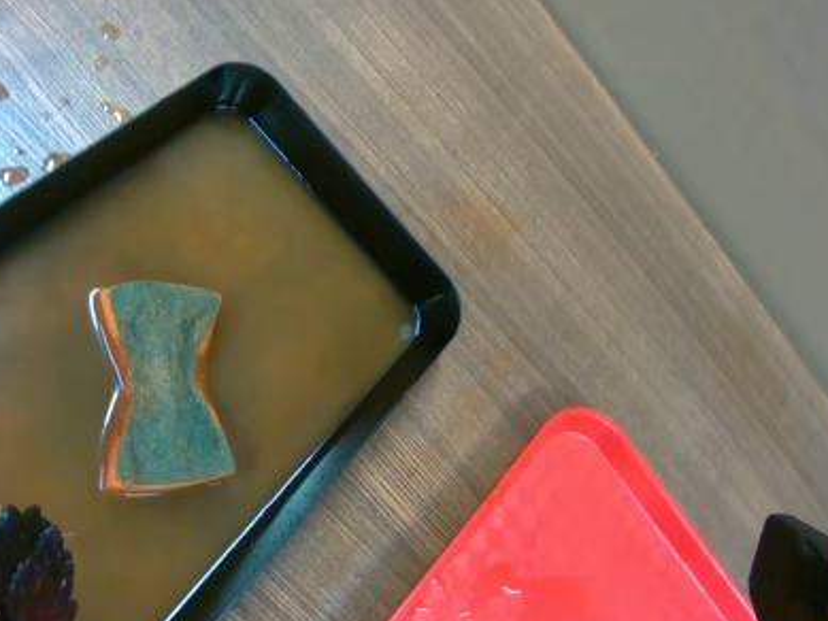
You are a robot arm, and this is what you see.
Must the end effector translate rightward to align with the sponge located at (164, 447)? (Y/N)
N.
Before grasping the tray located at (235, 88), should you move the gripper right? (Y/N)
N.
what depth is the tray located at (235, 88) at
Seen from the camera, the tray located at (235, 88) lies at a depth of 36.9 cm.
